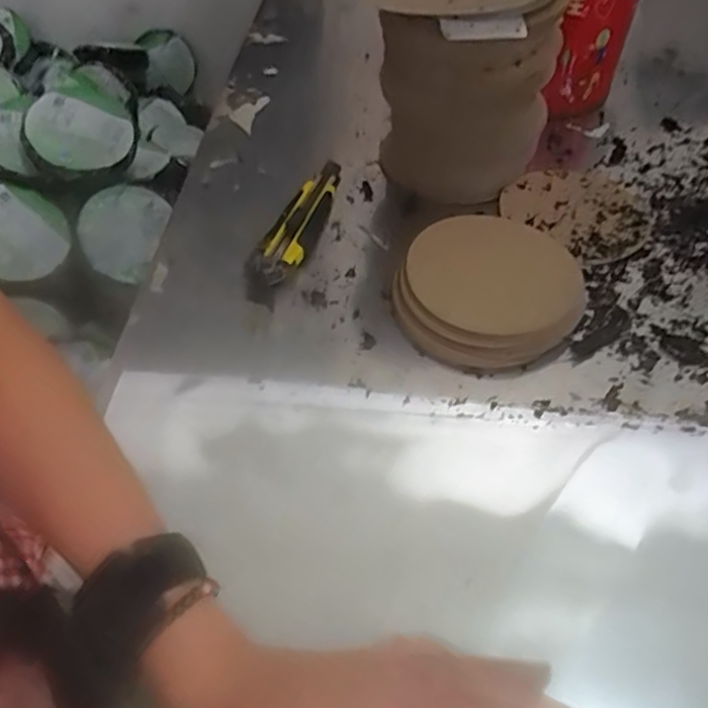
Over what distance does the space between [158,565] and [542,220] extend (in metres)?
0.462

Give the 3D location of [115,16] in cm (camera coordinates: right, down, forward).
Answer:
(-53.9, -76.3, 150.3)

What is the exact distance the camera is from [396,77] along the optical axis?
1.886ft

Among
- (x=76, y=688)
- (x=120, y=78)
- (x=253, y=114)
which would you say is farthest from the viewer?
(x=120, y=78)

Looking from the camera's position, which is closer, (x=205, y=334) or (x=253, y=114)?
(x=205, y=334)

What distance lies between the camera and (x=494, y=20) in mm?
490

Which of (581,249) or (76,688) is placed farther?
(581,249)

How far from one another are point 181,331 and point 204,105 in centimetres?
118.7

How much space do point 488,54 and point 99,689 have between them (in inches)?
19.46

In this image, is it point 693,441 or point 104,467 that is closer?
point 104,467

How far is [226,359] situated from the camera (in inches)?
19.78

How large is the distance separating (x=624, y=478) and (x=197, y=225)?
0.412m

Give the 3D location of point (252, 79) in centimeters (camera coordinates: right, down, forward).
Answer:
(-11.6, -31.3, 75.7)

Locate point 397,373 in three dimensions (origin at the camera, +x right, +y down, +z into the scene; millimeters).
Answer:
(33, 15, 502)

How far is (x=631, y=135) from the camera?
0.699m

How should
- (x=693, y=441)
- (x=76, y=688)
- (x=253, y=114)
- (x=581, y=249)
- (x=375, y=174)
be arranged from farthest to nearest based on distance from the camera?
(x=253, y=114), (x=375, y=174), (x=581, y=249), (x=693, y=441), (x=76, y=688)

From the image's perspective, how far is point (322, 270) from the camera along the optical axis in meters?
0.569

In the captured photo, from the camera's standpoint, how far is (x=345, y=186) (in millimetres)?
650

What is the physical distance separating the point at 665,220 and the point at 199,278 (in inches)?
16.90

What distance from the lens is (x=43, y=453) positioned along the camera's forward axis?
311 millimetres

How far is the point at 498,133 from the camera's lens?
558mm

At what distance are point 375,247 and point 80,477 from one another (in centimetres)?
35.8

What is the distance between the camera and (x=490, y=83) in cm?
52.7
